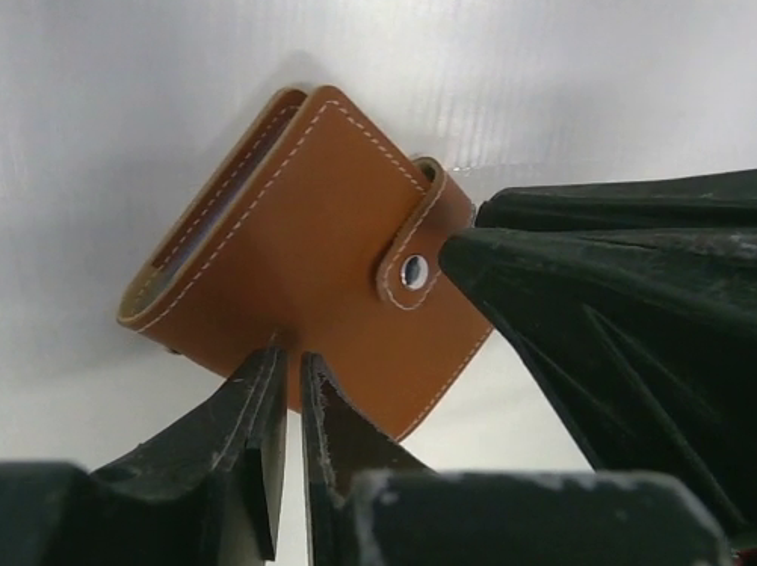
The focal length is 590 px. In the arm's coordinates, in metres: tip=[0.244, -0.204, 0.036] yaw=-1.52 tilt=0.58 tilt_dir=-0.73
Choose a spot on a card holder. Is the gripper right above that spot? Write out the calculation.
Card holder: at (310, 239)
Going straight down, the gripper lands at: (275, 338)
Offset right in the picture ≈ 0.009 m
Offset up in the picture ≈ 0.028 m
Picture right, in the arm's axes = (cos(yaw), sin(yaw)) = (cos(-1.52), sin(-1.52)) = (0.051, -0.999)
Picture up, in the arm's axes = (-sin(yaw), cos(yaw)) = (0.999, 0.051)
Move = offset right × picture right + offset up × picture up = 0.009 × (0.051, -0.999) + 0.028 × (0.999, 0.051) = (0.028, -0.008) m
New position = tip + move = (0.244, -0.204) + (0.028, -0.008) = (0.272, -0.212) m
Distance to move = √(0.028² + (-0.008)²) = 0.029 m
Lined up (within 0.02 m)? 0.029 ≥ 0.02, so no
